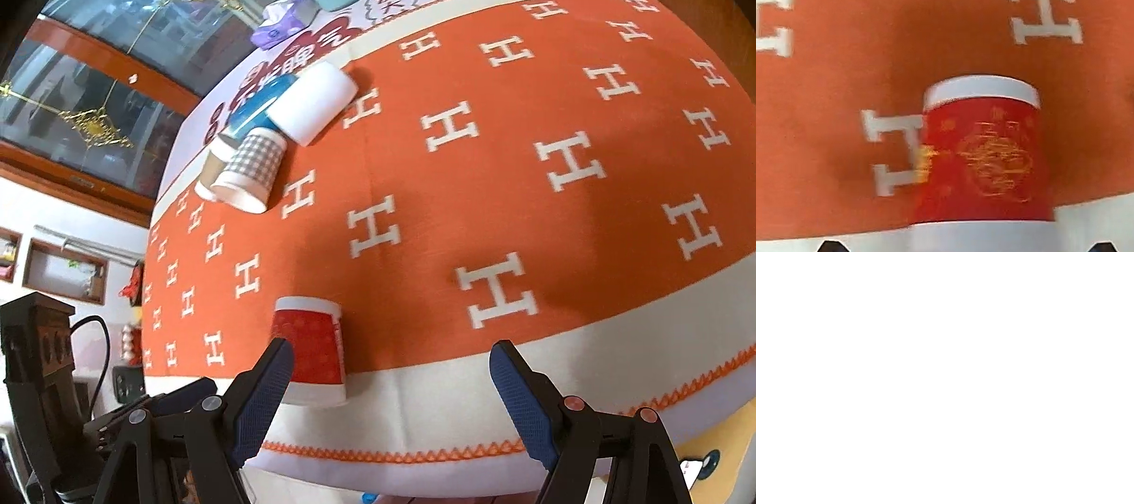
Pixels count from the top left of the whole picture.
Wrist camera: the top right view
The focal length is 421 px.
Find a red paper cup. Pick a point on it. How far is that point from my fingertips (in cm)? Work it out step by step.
Where the fingertips would meet: at (969, 244), depth: about 13.1 cm
Red paper cup: at (984, 169), depth: about 16.8 cm
Ahead = object depth - fingertip depth = 16.8 - 13.1 = 3.7 cm
Right of the fingertips: about 0.6 cm
Down from the fingertips: about -2.1 cm
Straight-line distance = sqrt(ahead^2 + right^2 + down^2) = sqrt(3.7^2 + 0.6^2 + (-2.1)^2) = 4.3 cm
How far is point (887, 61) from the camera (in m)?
0.226
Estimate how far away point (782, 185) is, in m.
0.202
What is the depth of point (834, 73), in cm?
21.7
